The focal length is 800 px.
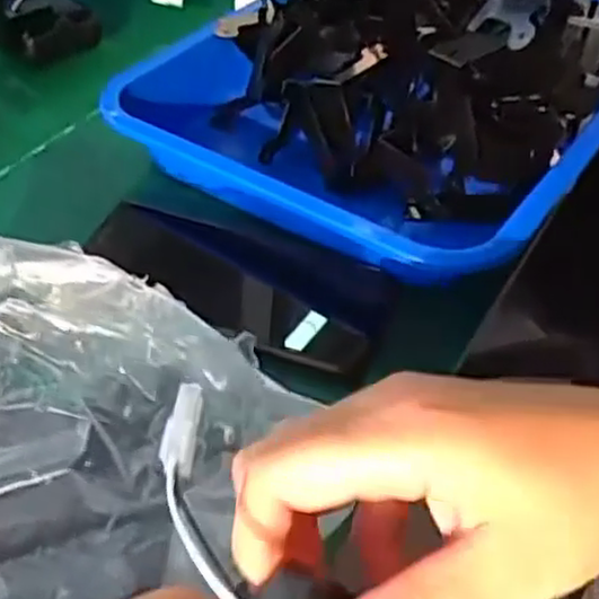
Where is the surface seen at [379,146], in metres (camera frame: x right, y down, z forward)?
(0.046, -0.089, 0.472)

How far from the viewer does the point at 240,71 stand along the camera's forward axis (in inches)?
21.67

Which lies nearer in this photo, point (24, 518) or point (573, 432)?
point (573, 432)

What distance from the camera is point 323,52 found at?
21.30 inches

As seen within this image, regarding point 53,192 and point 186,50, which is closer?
point 186,50

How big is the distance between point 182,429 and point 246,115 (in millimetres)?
362

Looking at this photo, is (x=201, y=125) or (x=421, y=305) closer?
(x=421, y=305)

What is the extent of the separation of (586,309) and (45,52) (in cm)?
63.4

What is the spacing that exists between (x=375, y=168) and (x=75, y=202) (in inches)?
9.48

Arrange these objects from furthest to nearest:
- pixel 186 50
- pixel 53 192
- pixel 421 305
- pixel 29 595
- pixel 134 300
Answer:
1. pixel 53 192
2. pixel 186 50
3. pixel 421 305
4. pixel 134 300
5. pixel 29 595

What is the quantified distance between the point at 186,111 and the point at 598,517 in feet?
1.28

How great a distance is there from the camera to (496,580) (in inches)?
8.39

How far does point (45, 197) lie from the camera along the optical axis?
0.58m

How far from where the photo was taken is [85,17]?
0.60 meters

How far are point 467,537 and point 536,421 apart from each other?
0.04 metres

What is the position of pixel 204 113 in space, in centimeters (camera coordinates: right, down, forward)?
(-6.4, -12.6, 53.8)

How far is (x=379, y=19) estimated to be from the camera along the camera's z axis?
0.57 meters

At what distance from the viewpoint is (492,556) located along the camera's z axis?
0.21 meters

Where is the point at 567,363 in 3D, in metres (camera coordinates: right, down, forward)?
(0.407, 0.098, 1.248)

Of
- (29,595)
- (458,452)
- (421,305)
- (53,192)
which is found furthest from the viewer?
(53,192)

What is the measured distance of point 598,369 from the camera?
48.82 inches

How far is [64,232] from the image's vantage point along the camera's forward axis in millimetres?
604

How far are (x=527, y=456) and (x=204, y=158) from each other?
27.2 cm
